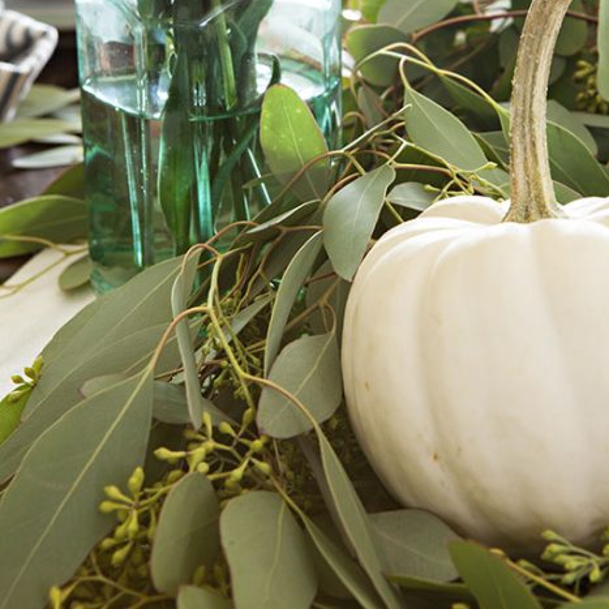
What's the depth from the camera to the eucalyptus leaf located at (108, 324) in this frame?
The eucalyptus leaf located at (108, 324) sits about 67.5 cm away.
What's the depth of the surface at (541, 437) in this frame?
The surface at (541, 437) sits about 57.7 cm away.
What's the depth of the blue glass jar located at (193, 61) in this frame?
The blue glass jar located at (193, 61) sits about 75.6 cm away.
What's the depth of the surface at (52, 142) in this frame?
The surface at (52, 142) sits about 102.6 cm away.
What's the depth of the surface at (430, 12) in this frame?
The surface at (430, 12) sits about 85.2 cm away.
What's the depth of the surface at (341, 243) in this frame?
The surface at (341, 243) sits about 65.1 cm away.
